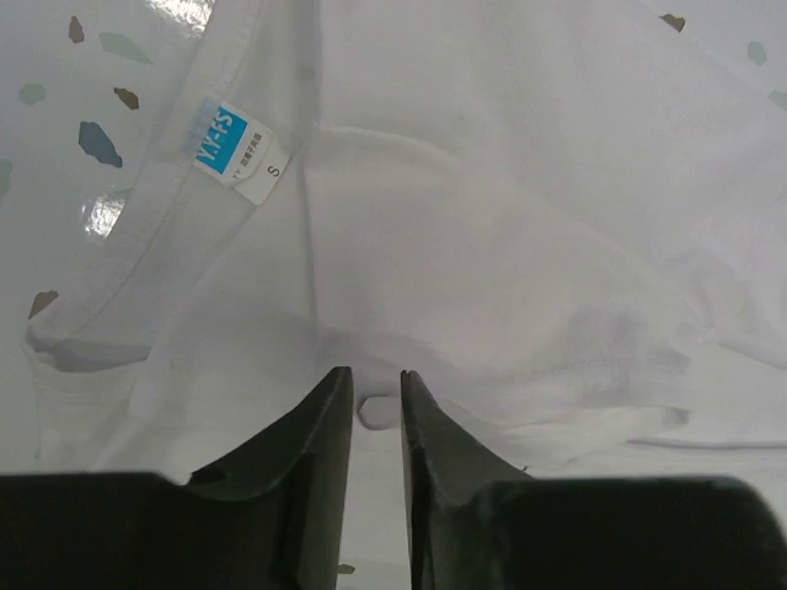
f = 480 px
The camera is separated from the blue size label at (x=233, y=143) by 161 millimeters.
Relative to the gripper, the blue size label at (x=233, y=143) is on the left.
